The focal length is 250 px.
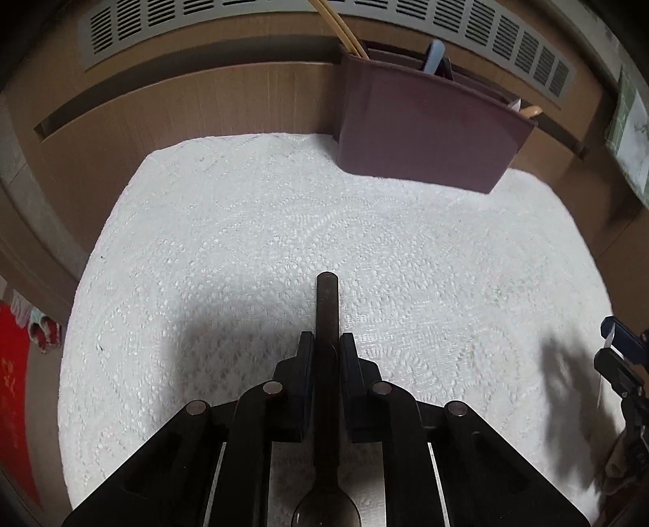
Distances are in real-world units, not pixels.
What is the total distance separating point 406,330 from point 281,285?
75 mm

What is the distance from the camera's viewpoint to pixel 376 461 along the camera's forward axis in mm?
94

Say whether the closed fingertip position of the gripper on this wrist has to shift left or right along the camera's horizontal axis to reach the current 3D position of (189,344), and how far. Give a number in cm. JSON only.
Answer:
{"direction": "left", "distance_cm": 7.2}

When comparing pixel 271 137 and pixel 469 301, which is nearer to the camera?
pixel 469 301

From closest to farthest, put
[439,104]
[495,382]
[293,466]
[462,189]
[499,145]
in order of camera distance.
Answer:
1. [293,466]
2. [495,382]
3. [439,104]
4. [499,145]
5. [462,189]

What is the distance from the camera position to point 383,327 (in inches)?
5.22

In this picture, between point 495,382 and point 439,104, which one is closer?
point 495,382

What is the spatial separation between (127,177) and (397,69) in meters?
0.324

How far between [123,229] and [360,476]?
0.755 feet

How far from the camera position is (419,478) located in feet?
0.136

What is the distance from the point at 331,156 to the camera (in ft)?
0.708

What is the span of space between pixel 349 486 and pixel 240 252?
14.5 cm

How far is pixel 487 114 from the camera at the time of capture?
0.455 ft

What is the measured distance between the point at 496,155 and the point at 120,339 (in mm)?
328

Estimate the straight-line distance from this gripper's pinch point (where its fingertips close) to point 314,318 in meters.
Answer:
0.012

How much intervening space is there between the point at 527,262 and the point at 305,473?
0.775 ft

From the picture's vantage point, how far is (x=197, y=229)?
0.510ft

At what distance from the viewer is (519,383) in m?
0.117

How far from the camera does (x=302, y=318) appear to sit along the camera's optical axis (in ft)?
0.428

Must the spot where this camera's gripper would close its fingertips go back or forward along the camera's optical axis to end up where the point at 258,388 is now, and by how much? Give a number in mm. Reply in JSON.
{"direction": "back", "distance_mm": 53}

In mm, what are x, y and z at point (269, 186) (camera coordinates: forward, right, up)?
(184, -44, 69)

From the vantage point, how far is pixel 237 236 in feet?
0.509

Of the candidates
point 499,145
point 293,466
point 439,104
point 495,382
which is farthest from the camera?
point 499,145

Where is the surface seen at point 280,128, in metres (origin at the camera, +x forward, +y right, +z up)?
(0.227, -0.047, 0.153)

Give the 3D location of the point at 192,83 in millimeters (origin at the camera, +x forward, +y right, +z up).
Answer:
(163, -130, 185)

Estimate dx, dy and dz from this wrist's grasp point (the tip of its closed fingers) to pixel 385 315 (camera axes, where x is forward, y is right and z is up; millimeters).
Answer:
(6, 34, 12)

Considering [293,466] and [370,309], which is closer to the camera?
[293,466]
